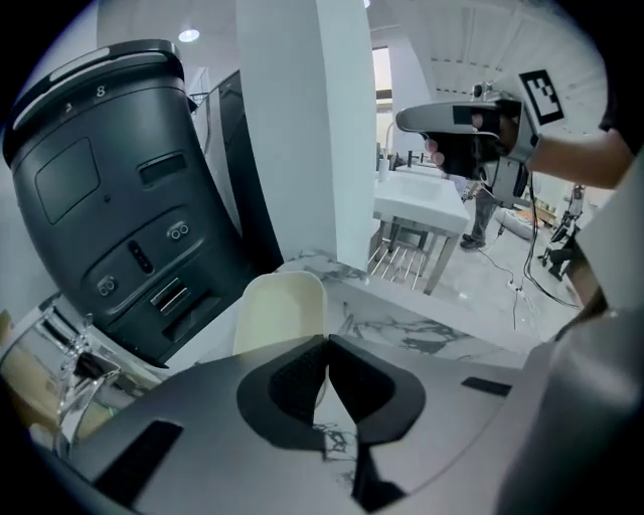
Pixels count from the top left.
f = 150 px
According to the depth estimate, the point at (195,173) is 30 cm from the camera.
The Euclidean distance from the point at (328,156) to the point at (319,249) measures 21 cm.
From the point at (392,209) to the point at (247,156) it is 53 cm.
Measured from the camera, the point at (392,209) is 43 cm away.
